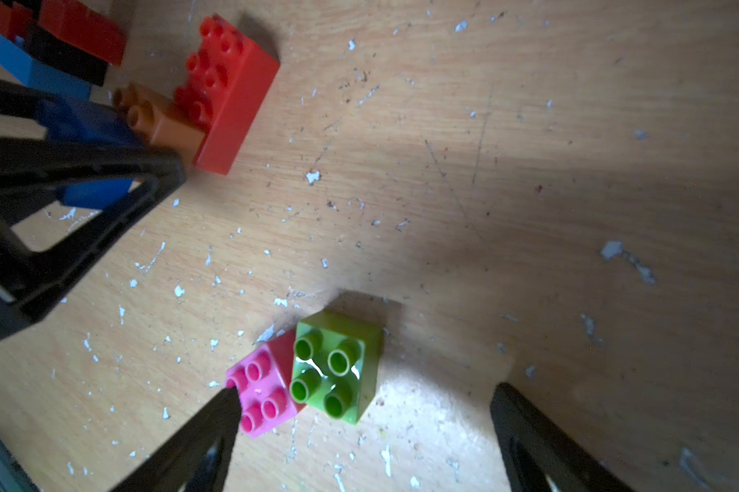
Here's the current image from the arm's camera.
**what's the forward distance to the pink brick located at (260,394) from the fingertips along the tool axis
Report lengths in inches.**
0.8 inches

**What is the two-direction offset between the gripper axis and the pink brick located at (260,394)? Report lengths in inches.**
1.7 inches to the left, 0.9 inches down

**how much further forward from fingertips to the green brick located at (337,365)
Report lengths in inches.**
0.4 inches

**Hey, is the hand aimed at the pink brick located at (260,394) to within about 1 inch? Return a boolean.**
false

